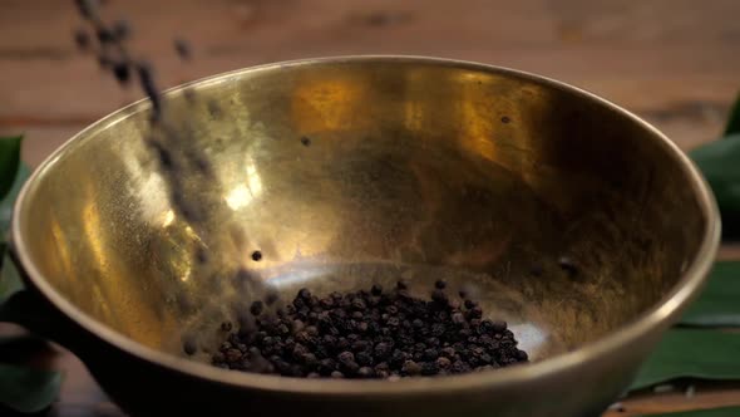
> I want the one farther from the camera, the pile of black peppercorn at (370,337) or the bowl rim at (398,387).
pile of black peppercorn
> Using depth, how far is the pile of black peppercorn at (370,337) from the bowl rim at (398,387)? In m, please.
0.149
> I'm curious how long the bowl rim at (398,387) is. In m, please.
0.180
